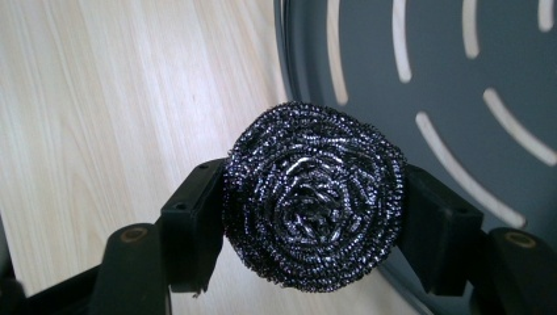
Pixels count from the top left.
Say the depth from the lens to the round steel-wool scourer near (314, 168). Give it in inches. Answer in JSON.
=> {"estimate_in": 2.6}
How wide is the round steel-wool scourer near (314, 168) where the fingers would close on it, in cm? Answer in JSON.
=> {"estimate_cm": 4.5}
